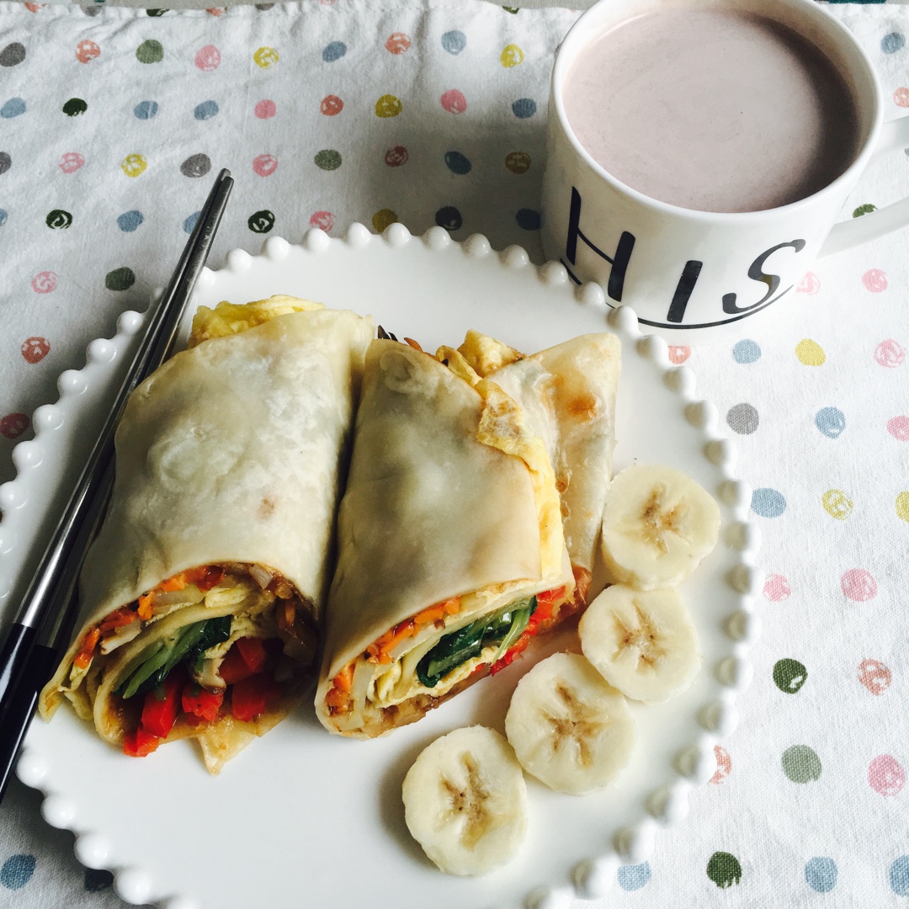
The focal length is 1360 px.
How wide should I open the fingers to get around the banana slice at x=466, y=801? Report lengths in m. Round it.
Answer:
0.03 metres
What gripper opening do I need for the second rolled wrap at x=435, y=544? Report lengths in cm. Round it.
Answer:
6 centimetres
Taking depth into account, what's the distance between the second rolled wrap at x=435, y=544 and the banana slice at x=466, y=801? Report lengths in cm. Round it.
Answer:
6 centimetres
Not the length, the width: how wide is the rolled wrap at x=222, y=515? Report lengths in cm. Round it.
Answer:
6 centimetres
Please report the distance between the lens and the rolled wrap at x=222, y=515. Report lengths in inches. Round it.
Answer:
14 inches
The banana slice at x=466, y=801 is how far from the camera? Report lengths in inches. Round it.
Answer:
13 inches
